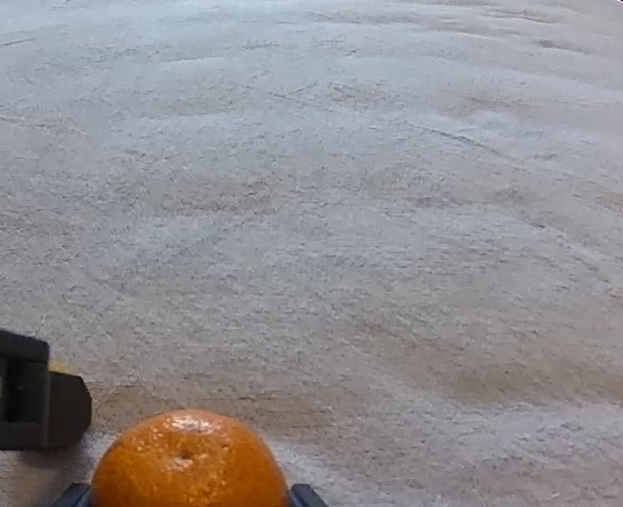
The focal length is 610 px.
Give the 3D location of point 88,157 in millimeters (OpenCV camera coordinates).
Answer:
(-113, -52, 304)

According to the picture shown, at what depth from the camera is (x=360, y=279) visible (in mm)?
233

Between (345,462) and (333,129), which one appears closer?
(345,462)

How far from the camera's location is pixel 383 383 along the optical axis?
0.19m

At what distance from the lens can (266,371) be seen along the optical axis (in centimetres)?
19.2

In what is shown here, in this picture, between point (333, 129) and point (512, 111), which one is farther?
point (512, 111)

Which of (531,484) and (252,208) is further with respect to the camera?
(252,208)

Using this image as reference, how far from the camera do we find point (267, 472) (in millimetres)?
116

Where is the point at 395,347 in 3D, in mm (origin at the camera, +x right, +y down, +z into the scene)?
(29, 31, 204)

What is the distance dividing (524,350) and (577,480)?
5.3cm

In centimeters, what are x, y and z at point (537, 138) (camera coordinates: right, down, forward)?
(14.0, -7.3, 36.0)

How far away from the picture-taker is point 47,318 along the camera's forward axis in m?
0.20

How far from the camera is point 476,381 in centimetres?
19.5

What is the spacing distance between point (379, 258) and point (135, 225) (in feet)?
0.33

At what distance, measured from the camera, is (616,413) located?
0.615ft

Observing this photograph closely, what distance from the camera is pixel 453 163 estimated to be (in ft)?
1.04

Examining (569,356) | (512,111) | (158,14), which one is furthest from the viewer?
(158,14)

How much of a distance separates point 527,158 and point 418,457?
0.724 feet

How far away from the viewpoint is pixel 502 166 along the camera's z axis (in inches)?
12.61

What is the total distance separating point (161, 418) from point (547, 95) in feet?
1.34

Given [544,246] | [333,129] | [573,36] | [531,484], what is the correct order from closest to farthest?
1. [531,484]
2. [544,246]
3. [333,129]
4. [573,36]

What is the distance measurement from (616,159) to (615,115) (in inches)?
3.72

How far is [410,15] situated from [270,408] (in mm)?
513
